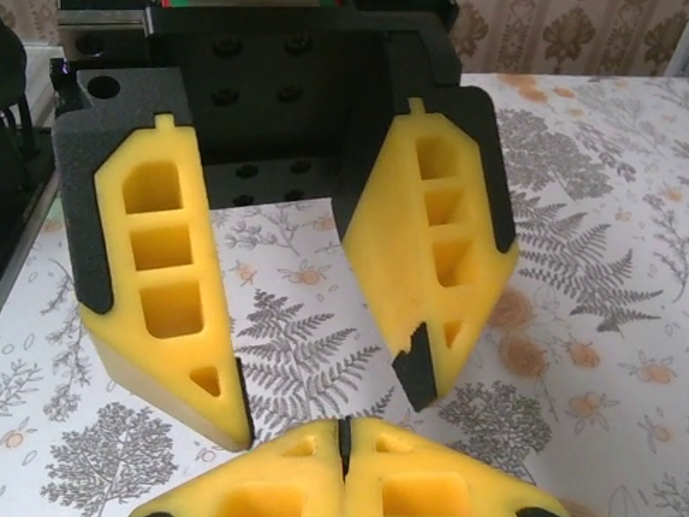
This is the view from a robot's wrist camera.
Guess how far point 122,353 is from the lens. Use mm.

98 mm

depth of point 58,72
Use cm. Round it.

12 cm

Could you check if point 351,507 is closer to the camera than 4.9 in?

yep

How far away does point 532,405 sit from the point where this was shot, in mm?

316 mm

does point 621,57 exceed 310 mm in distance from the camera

yep

